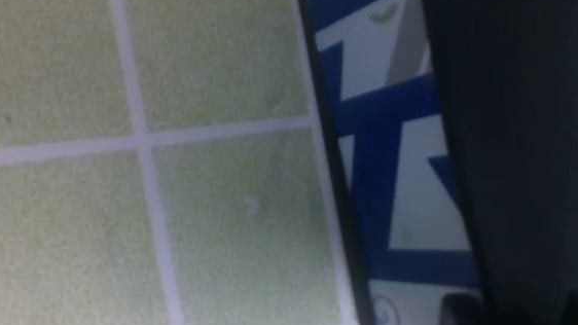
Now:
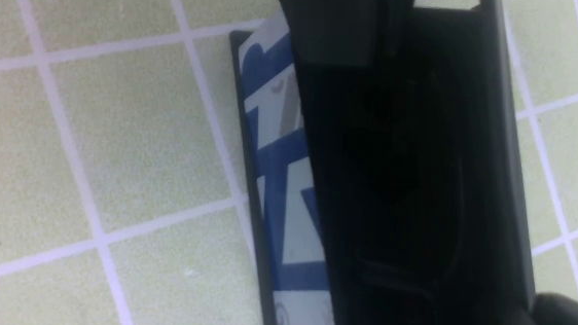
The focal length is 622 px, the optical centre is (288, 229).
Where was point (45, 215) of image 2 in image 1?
[74, 92]
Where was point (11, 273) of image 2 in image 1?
[20, 162]
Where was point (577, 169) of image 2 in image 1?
out of view
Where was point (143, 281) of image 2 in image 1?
[190, 203]
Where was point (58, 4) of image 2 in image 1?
out of view
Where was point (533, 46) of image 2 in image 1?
out of view
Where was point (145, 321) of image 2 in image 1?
[186, 255]
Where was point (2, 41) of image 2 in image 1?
out of view
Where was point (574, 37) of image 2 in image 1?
out of view
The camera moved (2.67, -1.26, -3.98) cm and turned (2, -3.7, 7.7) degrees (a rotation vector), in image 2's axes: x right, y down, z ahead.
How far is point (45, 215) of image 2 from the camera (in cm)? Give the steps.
Match in image 1: (74, 92)
Lens distortion: small
Without the rotation = (74, 92) rotated by (-2, 3.7, -7.7) degrees = (105, 143)
Parallax in y = 143 − 215 = -72 px
Pixels from centre = 143 − 229 = -86 px
Depth = (focal length × move down − pixels from centre × move ahead) / parallax = (622 × (-1.26) − (-86) × (-3.98)) / (-72) = (-783.72 − 342.28) / (-72) = -1126 / (-72) = 15.6 cm
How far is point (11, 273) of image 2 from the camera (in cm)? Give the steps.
Match in image 1: (20, 162)
Lens distortion: small
Without the rotation = (20, 162) rotated by (-2, 3.7, -7.7) degrees = (62, 218)
Parallax in y = 218 − 273 = -55 px
Pixels from centre = 218 − 229 = -11 px
Depth = (focal length × move down − pixels from centre × move ahead) / parallax = (622 × (-1.26) − (-11) × (-3.98)) / (-55) = (-783.72 − 43.78) / (-55) = -827.5 / (-55) = 15.0 cm
